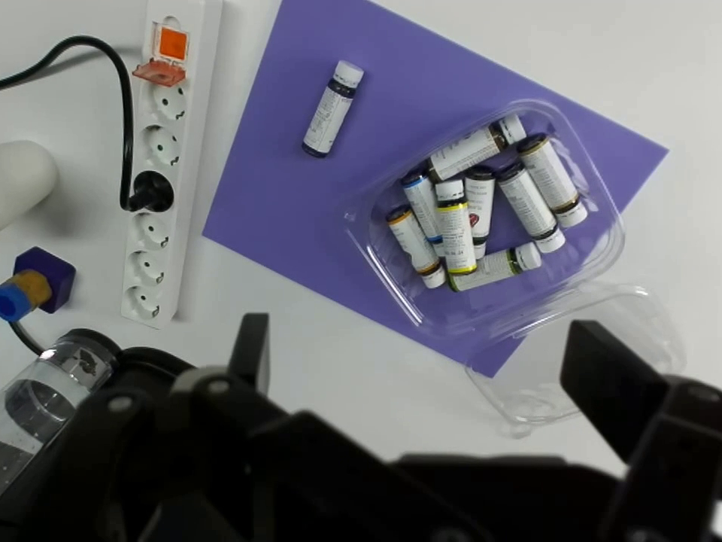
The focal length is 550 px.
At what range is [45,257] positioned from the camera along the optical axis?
58.9 cm

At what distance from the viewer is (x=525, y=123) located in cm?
45.6

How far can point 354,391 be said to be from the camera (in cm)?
61.6

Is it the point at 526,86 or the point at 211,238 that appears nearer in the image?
the point at 526,86

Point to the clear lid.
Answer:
(536, 376)

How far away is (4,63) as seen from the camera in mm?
500

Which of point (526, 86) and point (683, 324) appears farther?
point (683, 324)

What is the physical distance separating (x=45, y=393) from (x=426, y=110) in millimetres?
483

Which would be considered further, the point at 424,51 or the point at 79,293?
the point at 79,293

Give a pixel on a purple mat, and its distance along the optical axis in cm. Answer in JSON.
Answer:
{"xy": [266, 165], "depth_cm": 51.0}

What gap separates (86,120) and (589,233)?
0.475 m

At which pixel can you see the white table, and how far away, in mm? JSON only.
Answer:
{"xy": [352, 362], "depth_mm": 598}

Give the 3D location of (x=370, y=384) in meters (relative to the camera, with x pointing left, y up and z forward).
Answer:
(-0.010, -0.125, 0.609)

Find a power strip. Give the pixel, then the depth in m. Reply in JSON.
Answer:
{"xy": [186, 150], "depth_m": 0.485}

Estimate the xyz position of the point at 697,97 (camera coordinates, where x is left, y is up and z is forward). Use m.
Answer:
(-0.252, 0.130, 0.438)

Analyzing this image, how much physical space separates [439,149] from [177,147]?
0.757 feet

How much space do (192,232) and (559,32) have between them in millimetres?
370

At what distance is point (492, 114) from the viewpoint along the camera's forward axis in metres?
0.460

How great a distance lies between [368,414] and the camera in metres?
0.628

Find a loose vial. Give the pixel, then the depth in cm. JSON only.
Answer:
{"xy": [329, 113], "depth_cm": 45.9}

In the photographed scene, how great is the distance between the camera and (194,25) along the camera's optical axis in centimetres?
43.2

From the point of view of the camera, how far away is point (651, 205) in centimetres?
47.8

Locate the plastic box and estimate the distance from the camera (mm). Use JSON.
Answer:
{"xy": [408, 306], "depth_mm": 551}
